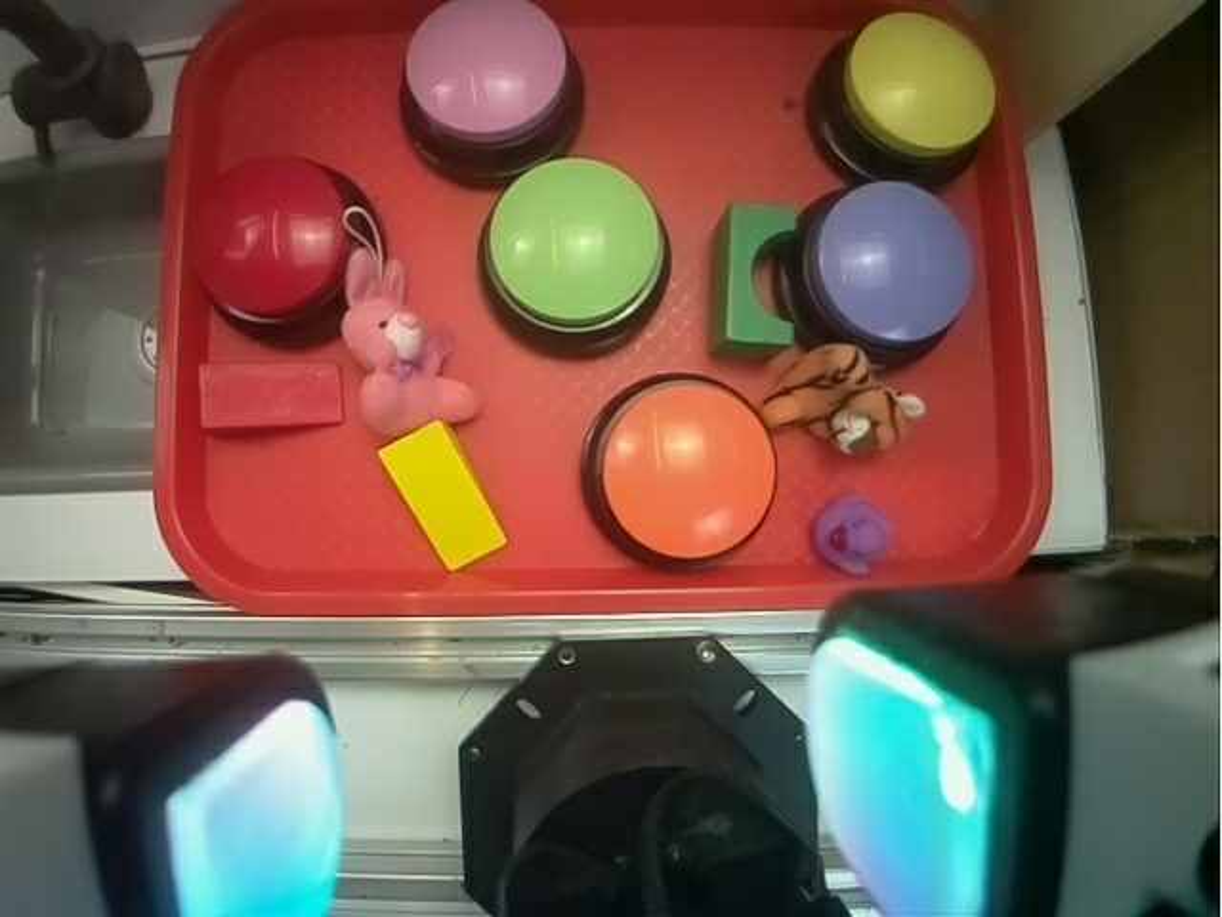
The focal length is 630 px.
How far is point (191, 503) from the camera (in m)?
0.278
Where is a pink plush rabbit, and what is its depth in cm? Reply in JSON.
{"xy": [398, 358], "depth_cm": 25.2}
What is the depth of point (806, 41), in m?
0.301
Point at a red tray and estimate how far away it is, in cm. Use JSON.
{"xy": [592, 570], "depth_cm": 28.6}
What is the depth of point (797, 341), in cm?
28.5
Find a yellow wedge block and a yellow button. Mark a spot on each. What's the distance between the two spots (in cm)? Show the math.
Yellow wedge block: at (440, 495), depth ≈ 27.2 cm
Yellow button: at (919, 85), depth ≈ 27.0 cm
Offset in the image plane ≈ 28.3 cm
Depth offset = 27.2 − 27.0 = 0.2 cm
Straight-line distance = √(offset in the image plane² + depth offset²) = √(28.3² + 0.2²) = 28.3 cm
